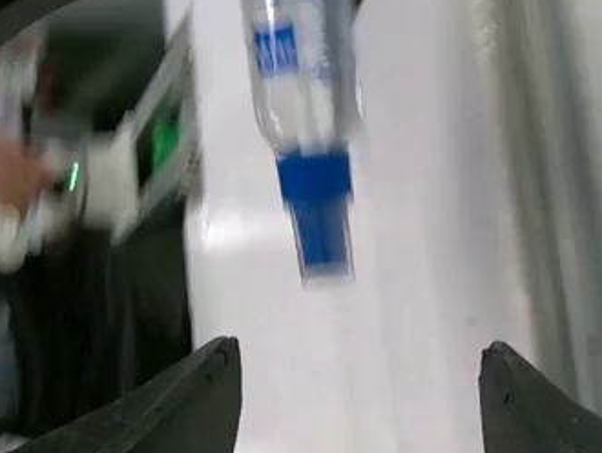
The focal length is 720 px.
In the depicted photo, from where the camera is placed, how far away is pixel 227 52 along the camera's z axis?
763mm

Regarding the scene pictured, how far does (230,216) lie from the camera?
0.759 m

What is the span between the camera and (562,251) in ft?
1.101

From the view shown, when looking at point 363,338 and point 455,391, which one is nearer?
point 455,391

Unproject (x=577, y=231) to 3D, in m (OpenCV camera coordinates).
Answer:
(0.131, 0.002, 0.327)

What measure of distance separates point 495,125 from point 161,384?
0.293 metres

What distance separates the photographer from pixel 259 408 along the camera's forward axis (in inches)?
27.14

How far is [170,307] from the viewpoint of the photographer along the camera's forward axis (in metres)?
0.992

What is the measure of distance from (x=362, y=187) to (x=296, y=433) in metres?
0.235

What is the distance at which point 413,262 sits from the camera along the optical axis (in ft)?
1.454

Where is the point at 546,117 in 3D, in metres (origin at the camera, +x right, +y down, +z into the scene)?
(0.122, -0.054, 0.348)

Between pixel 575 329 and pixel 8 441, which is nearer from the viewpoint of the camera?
pixel 575 329

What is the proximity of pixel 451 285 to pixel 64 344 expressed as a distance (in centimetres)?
79.6

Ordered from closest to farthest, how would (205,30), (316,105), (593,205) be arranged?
(316,105)
(593,205)
(205,30)

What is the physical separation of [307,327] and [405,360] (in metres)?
0.151

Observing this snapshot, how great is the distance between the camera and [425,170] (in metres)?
0.430

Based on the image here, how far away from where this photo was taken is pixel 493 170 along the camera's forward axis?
0.372 meters

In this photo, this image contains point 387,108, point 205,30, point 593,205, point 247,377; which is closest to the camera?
point 593,205

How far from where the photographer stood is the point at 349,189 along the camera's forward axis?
219 mm

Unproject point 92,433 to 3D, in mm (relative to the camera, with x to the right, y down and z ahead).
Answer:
(-27, 27, 96)

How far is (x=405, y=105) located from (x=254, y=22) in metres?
0.254

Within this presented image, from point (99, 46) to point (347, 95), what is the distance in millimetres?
2868

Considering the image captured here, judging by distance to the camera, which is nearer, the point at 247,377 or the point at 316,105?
the point at 316,105
